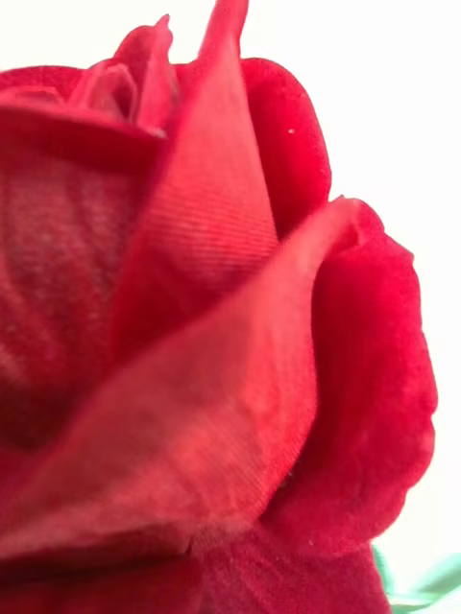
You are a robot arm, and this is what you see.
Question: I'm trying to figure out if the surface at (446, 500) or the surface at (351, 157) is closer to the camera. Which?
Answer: the surface at (351, 157)

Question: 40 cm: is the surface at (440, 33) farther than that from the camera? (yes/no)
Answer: no

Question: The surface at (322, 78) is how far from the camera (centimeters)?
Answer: about 18.0 cm

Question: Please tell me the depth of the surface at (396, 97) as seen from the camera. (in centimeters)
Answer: about 18.1 cm

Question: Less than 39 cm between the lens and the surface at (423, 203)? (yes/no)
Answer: yes

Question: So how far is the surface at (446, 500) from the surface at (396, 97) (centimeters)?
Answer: about 23.2 cm

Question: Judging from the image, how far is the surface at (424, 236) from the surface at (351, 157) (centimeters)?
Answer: about 5.6 cm

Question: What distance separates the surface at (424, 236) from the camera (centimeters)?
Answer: about 19.5 cm

